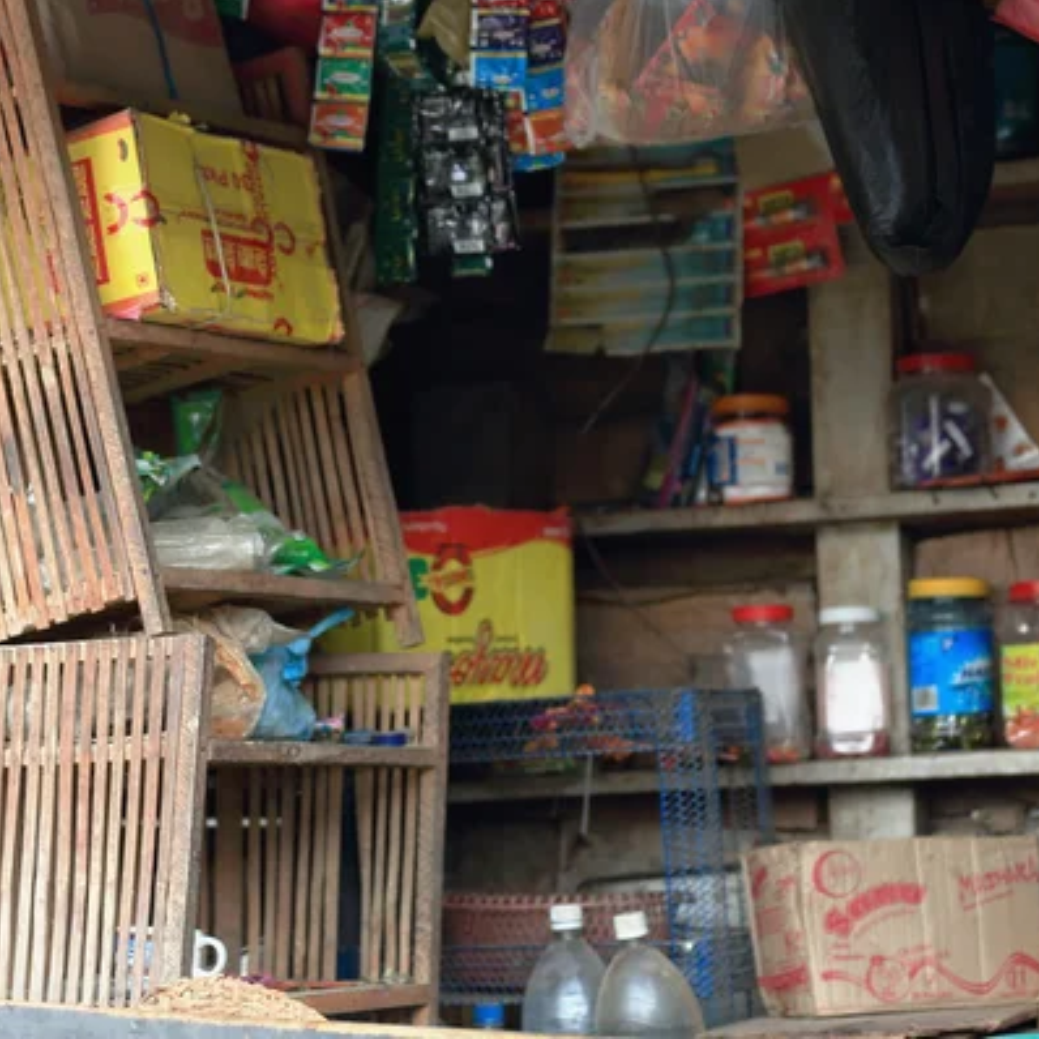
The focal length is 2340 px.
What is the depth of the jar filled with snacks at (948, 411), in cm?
494.1
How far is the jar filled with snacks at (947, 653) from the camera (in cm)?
476.2
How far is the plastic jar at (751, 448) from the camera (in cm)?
504.7
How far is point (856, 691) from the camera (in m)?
4.863
